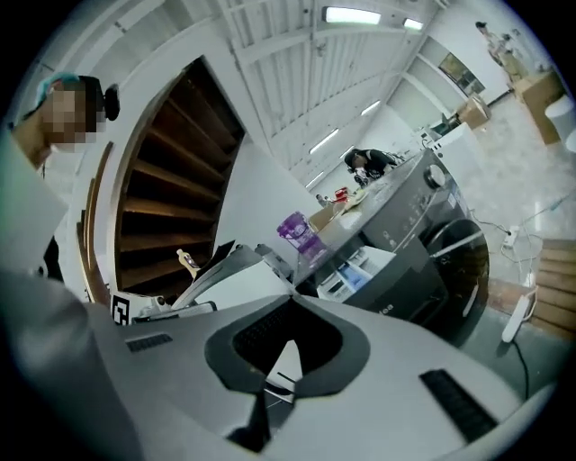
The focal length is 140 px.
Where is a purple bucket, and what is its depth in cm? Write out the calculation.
Location: (294, 228)
Endpoints: (293, 246), (311, 228)
Span in pixels = sqrt((311 - 293)^2 + (246 - 228)^2) = 25 px
Physical span ≈ 12.8 cm
Depth = focal length * physical span / span in pixels = 140 * 12.8 / 25 = 71.7 cm
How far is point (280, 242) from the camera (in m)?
1.720
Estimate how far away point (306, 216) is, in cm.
174.1
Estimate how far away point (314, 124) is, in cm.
286.3
